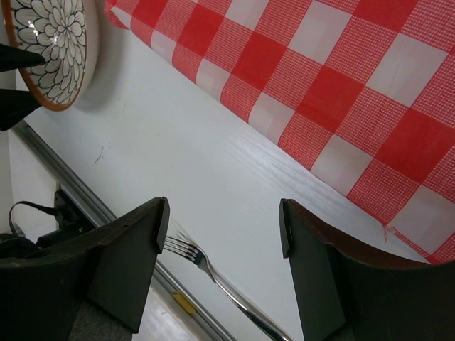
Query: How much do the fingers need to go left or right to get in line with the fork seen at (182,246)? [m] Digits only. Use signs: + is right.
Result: -0.056
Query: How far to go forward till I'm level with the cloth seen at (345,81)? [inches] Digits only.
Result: 2.7
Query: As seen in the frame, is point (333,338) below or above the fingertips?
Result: Below
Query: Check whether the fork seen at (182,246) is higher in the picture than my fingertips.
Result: No
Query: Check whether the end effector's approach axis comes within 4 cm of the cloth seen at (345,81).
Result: No
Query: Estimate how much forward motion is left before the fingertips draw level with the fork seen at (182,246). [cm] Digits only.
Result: 6.1
